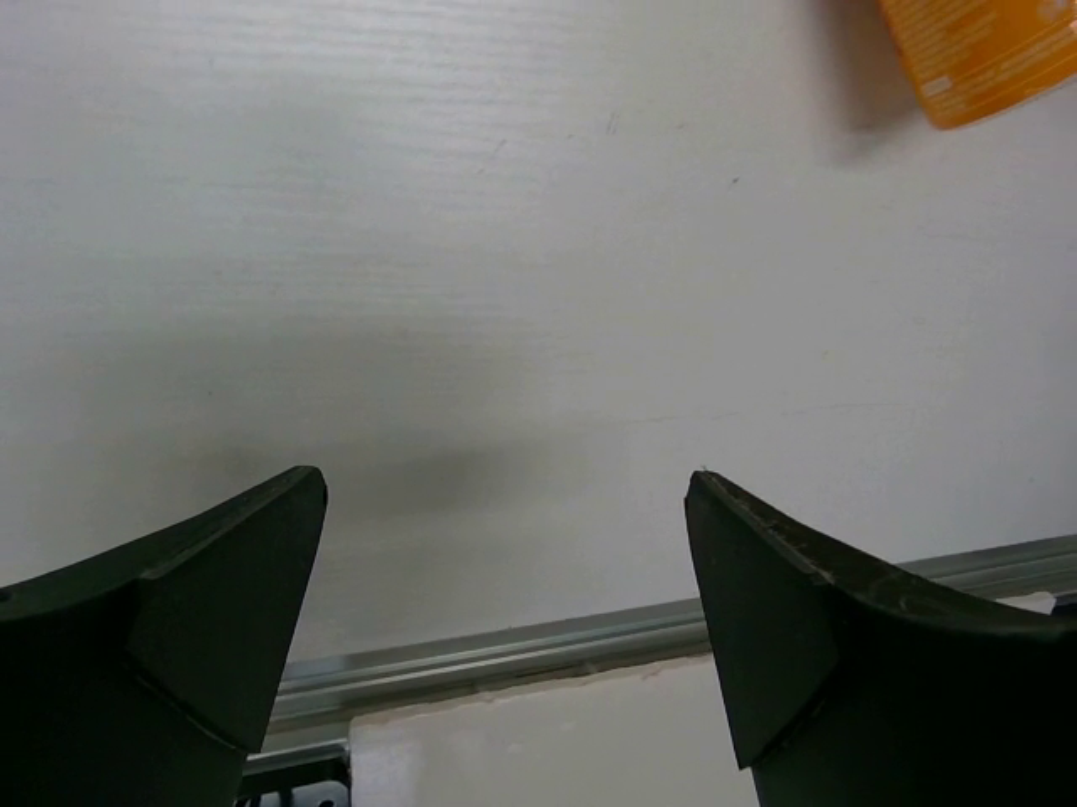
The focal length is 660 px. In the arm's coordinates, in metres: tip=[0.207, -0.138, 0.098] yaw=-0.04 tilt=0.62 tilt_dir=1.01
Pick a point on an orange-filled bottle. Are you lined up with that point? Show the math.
Orange-filled bottle: at (978, 58)
Going straight down, the gripper lands at: (426, 374)
Gap right in the picture ≈ 0.152 m
Gap up in the picture ≈ 0.096 m
Picture right, in the arm's axes = (cos(yaw), sin(yaw)) = (cos(-0.04), sin(-0.04)) = (0.999, -0.040)
Picture up, in the arm's axes = (-sin(yaw), cos(yaw)) = (0.040, 0.999)
Move = gap right × picture right + gap up × picture up = 0.152 × (0.999, -0.040) + 0.096 × (0.040, 0.999) = (0.156, 0.090) m
Target = tip + move = (0.207, -0.138) + (0.156, 0.090) = (0.363, -0.048) m
Length of the move = √(0.156² + 0.090²) = 0.180 m
Lined up (within 0.02 m)? 0.180 ≥ 0.02, so no
